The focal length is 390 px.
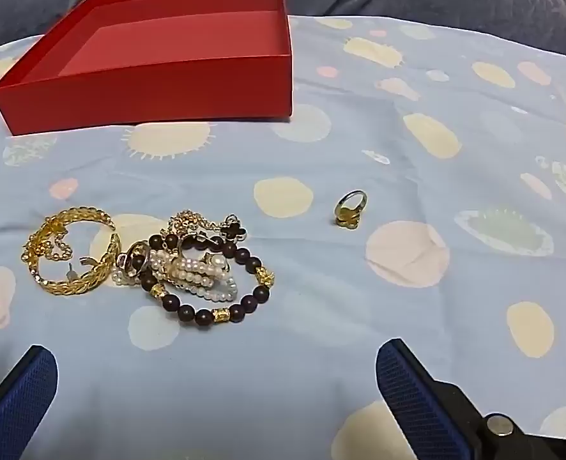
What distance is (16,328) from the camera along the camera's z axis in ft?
0.538

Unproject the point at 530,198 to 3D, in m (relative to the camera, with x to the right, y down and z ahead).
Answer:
(0.180, -0.022, 0.241)

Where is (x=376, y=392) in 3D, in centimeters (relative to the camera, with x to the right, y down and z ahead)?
(4.3, 7.0, 15.9)

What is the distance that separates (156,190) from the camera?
0.758 ft

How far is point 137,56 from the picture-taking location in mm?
354

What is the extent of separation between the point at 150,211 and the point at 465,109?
0.269 meters

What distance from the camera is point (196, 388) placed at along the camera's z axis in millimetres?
156

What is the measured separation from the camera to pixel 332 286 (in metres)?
0.193

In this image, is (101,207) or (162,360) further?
(101,207)

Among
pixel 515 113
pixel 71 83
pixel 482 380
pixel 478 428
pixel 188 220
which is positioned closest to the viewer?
pixel 478 428

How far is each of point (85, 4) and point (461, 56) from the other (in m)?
0.442

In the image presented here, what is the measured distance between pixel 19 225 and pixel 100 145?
8.7cm

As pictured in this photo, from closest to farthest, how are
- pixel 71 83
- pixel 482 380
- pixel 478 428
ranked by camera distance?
pixel 478 428
pixel 482 380
pixel 71 83

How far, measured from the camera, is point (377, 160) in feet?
0.841

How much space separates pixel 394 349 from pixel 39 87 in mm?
287

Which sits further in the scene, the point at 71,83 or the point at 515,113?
the point at 515,113

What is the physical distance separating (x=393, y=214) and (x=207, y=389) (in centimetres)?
14.1

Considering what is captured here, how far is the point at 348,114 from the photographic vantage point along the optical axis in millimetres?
289

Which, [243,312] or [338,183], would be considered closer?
[243,312]

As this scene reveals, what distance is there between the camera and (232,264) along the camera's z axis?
0.199 m

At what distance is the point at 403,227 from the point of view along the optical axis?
22.0cm

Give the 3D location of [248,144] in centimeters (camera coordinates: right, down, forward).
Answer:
(-2.2, -5.8, 26.2)

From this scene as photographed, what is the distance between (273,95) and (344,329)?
16.5cm
